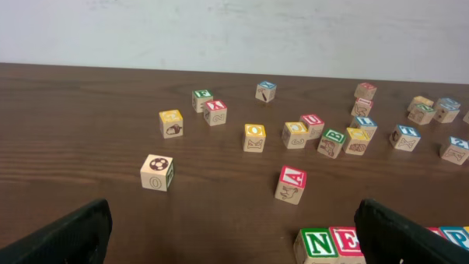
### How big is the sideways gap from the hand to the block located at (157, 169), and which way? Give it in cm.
Probably 8.4 cm to the left.

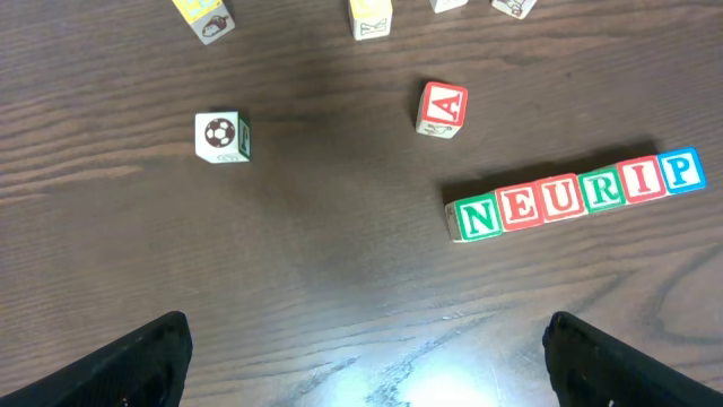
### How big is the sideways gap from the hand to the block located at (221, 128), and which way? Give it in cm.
Probably 9.8 cm to the left.

